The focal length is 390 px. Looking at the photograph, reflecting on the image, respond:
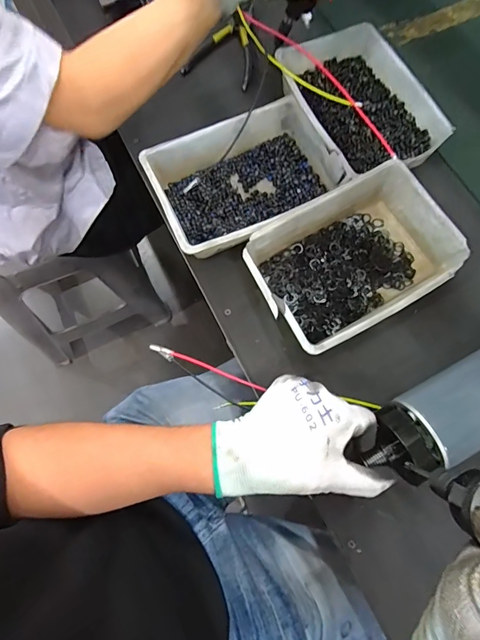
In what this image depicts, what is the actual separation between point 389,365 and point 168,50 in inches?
15.55

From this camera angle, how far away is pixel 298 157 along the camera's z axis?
0.495 metres

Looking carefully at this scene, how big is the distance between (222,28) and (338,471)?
596 mm

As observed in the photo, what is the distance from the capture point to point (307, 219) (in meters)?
0.430

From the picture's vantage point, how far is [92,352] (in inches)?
47.76

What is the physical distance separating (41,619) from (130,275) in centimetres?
87.7

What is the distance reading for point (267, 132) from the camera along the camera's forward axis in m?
0.496

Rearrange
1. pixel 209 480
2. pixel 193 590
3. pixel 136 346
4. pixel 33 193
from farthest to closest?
pixel 136 346 > pixel 33 193 > pixel 193 590 > pixel 209 480

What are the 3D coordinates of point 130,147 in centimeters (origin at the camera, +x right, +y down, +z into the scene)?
(-14.4, -22.8, 52.0)

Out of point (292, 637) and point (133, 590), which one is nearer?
point (133, 590)

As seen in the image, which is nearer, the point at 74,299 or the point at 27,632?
the point at 27,632

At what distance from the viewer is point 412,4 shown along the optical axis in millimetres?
746

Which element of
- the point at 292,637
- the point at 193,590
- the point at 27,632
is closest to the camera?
the point at 27,632

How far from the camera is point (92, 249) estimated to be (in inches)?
28.70

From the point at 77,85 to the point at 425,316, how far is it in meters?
0.428

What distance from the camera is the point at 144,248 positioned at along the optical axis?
132.3cm

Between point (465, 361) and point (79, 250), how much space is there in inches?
24.84

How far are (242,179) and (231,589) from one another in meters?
0.497

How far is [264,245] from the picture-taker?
42.1 cm

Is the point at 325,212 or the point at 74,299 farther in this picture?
the point at 74,299

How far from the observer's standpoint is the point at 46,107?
0.383m

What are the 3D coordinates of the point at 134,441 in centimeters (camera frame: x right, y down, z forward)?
(-9.3, 10.7, 34.8)

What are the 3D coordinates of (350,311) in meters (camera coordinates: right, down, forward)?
(0.120, -0.009, 0.426)
